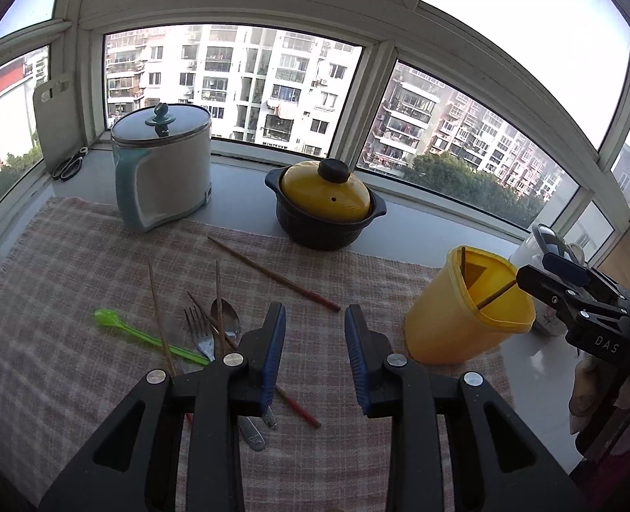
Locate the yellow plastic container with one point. (459,315)
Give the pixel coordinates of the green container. Not in the image
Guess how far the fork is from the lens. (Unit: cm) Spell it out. Twenty-eight centimetres
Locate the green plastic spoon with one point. (145,335)
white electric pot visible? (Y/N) Y
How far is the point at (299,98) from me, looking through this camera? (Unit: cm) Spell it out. Forty-seven centimetres
